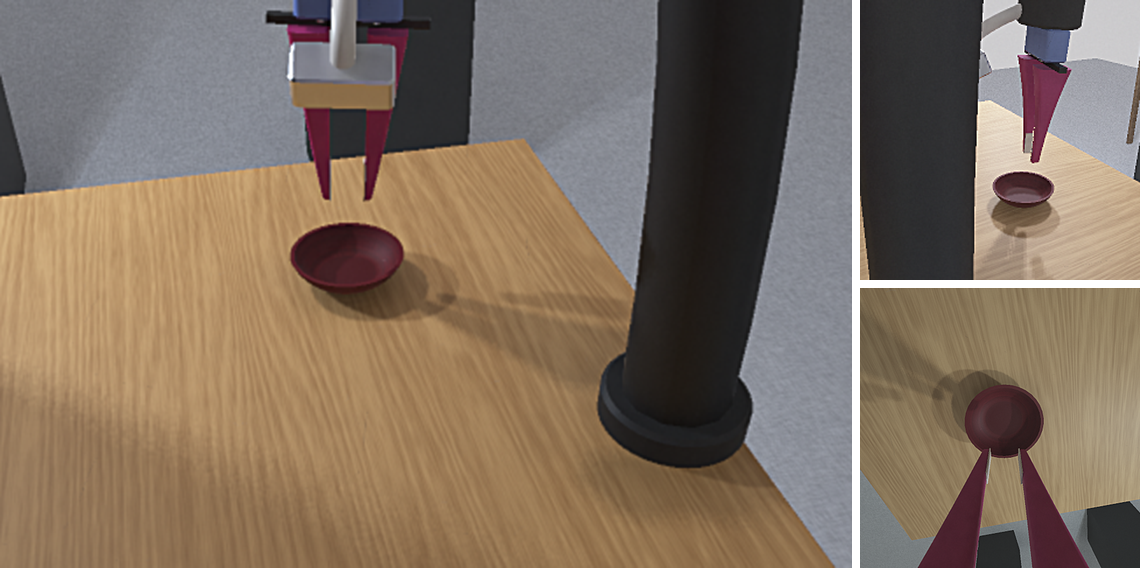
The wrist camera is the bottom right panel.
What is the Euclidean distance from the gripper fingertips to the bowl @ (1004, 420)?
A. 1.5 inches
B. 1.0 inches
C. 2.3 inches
C.
